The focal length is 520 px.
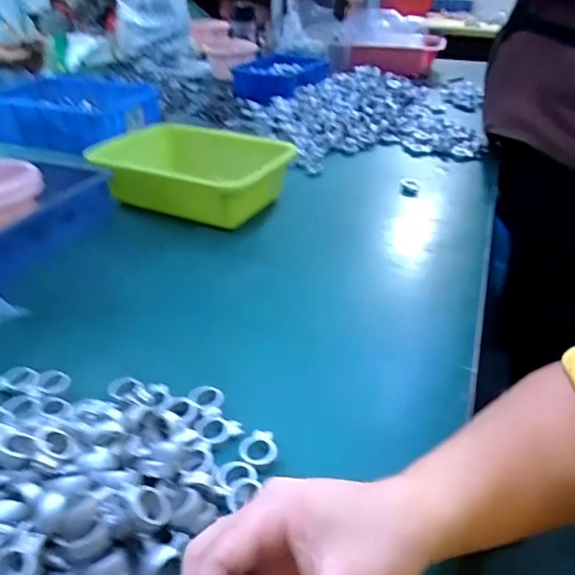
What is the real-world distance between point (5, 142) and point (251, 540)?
102.3 cm

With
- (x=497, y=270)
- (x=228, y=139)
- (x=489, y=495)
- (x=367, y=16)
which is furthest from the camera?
(x=367, y=16)

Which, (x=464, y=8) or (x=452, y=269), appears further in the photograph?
(x=464, y=8)

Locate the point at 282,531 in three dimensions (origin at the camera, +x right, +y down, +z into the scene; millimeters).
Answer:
(-2, 106, 227)

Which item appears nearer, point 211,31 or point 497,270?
point 497,270

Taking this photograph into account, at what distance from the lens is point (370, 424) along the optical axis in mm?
539

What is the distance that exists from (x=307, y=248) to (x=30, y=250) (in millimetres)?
332

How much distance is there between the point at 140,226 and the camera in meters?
0.72

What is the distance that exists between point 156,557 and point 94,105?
0.97 meters

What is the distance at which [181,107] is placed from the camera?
3.923 feet

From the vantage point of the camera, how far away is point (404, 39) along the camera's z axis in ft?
4.25

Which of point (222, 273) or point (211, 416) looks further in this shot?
point (222, 273)

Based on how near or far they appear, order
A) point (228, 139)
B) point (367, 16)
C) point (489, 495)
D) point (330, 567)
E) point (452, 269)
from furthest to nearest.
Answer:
point (367, 16) > point (228, 139) > point (452, 269) > point (489, 495) > point (330, 567)

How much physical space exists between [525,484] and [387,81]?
93.0cm

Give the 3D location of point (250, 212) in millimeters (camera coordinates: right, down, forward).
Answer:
(-49, -100, 691)

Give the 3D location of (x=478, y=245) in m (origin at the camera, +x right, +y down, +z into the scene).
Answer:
(0.246, -0.054, 0.675)

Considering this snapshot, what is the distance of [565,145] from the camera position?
2.324ft

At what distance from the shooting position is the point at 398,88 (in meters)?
1.05

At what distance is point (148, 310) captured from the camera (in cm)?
62.3

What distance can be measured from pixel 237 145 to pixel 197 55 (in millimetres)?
856

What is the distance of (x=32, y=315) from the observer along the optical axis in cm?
56.1

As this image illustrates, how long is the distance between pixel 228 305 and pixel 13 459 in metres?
0.33

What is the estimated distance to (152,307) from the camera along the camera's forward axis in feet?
2.05
